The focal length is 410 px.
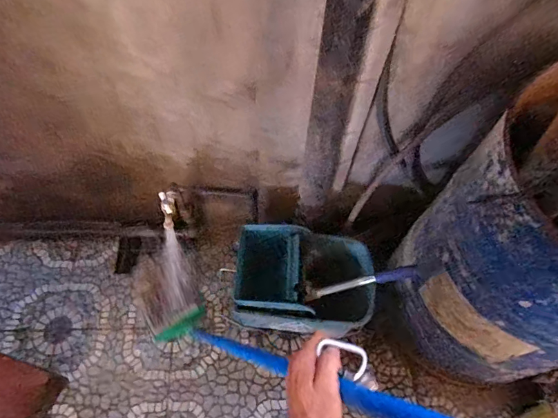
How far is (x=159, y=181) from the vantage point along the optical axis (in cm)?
136.4

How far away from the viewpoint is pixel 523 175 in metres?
0.700

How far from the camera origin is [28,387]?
1.215m

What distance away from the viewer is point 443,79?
1.069 meters

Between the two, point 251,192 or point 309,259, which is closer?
point 309,259

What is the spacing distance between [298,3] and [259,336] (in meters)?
1.053

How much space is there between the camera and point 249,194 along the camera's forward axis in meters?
1.416

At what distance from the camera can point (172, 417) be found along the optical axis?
125.9cm

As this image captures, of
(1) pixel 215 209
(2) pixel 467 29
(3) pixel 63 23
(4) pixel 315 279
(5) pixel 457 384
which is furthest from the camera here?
(1) pixel 215 209

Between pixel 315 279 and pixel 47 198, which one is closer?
pixel 315 279

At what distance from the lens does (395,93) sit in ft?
3.502

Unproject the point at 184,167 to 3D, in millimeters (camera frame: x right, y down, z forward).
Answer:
(-308, -135, 1307)

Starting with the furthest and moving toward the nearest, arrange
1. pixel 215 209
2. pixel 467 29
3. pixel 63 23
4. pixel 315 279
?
pixel 215 209, pixel 315 279, pixel 467 29, pixel 63 23

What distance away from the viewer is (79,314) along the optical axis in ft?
4.621

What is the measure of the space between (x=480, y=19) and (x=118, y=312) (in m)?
1.396

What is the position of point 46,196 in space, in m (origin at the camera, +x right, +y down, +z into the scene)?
(-0.905, -0.047, 1.546)

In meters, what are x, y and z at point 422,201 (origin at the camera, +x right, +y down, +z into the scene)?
(0.473, -0.024, 1.373)

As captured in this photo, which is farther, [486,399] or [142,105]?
[486,399]

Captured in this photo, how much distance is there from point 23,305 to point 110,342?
0.342m

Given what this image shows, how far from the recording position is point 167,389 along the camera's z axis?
130.4 centimetres

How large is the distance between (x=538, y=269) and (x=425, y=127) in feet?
1.874

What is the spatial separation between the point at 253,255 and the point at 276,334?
0.390m

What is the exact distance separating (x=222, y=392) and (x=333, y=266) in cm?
55.7
